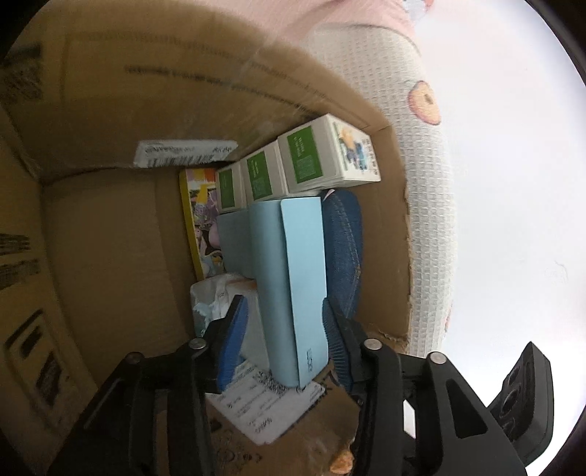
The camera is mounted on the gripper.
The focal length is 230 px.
<question>How long would a straight line from the spot at (387,364) to the spot at (139,271) be? Answer in m.</question>
<answer>approximately 0.23 metres</answer>
<question>Compute the depth of the spot at (387,364) in camera coordinates. Answer in m.</question>
<answer>approximately 0.06 metres</answer>
<question>Depth reading at the spot at (118,286)? Answer in m.</question>
<answer>approximately 0.18 metres</answer>
<question>Is the spot at (125,254) more remote from the camera than the spot at (469,235)?</question>
<answer>no</answer>
<question>Distance from camera: which is greater, the spot at (139,271) or the spot at (468,168)?</question>
<answer>the spot at (468,168)</answer>
<question>Is the spot at (355,75) less than 0.1 metres from the camera?</question>
<answer>no</answer>
<question>Checking: how far is the spot at (118,286) from the spot at (355,75)? Answer in m.</question>
<answer>approximately 0.36 metres</answer>
